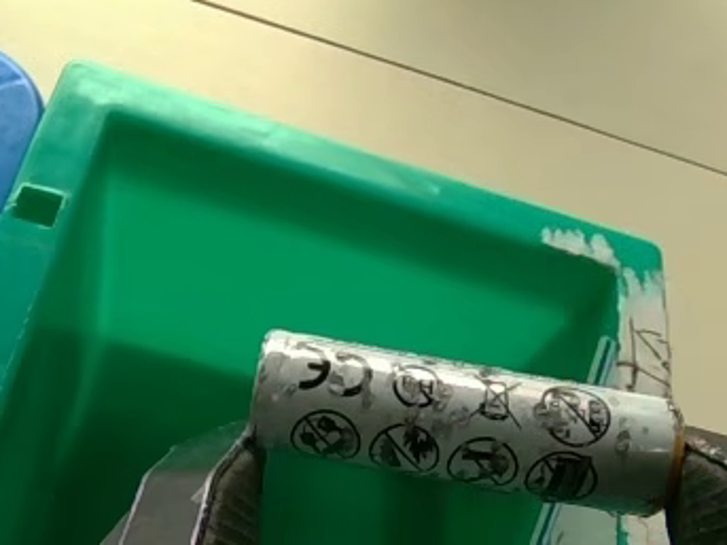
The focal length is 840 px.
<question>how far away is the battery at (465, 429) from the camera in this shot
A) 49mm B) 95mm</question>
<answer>B) 95mm</answer>
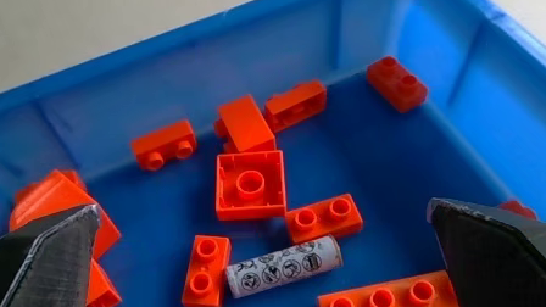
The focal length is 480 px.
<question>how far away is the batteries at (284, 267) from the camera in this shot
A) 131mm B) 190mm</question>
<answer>B) 190mm</answer>
